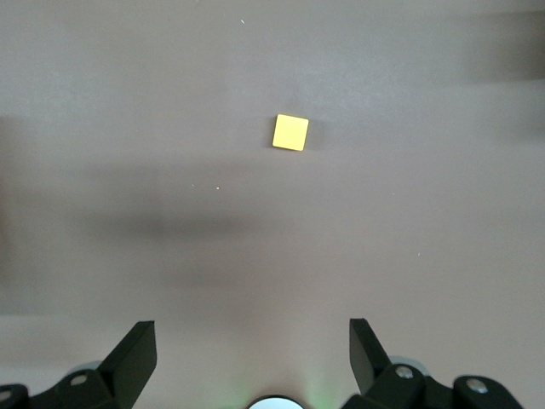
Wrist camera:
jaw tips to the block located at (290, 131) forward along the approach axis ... 37.9 cm.
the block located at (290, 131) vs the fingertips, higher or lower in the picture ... Higher.
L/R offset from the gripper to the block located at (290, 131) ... 4.0 cm right.
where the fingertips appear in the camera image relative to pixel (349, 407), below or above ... Above.
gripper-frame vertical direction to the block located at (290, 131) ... Up.
